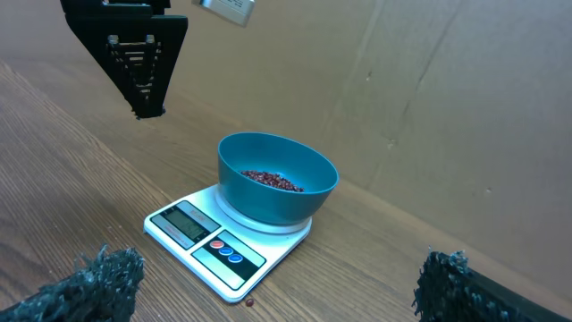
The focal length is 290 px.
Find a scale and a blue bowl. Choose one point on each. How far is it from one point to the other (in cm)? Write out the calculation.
Scale: pixel (229, 247), depth ≈ 33.7 cm
Blue bowl: pixel (251, 151), depth ≈ 45.9 cm
Offset across the image ≈ 11.5 cm
Depth offset = 45.9 - 33.7 = 12.2 cm
Total distance = sqrt(offset across the image^2 + depth offset^2) = sqrt(11.5^2 + 12.2^2) = 16.8 cm
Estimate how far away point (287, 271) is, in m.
0.36
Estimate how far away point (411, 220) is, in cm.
57.6
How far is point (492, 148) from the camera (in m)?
0.51
